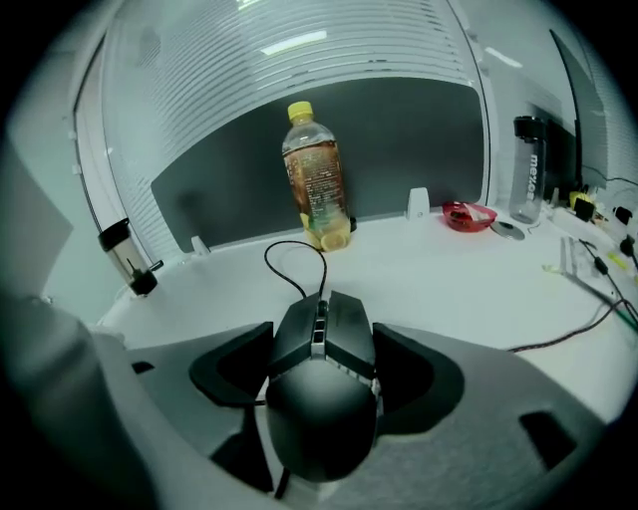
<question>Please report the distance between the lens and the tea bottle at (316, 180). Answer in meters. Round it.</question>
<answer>approx. 0.17 m</answer>
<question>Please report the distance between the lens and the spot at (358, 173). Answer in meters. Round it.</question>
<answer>approx. 0.24 m</answer>
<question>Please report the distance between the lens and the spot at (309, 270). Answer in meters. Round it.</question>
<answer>approx. 0.20 m</answer>
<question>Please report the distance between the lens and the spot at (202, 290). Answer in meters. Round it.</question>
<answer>approx. 0.21 m</answer>
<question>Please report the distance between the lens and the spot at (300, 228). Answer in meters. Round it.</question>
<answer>approx. 0.31 m</answer>
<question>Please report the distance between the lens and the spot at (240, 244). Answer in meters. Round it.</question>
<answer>approx. 0.34 m</answer>
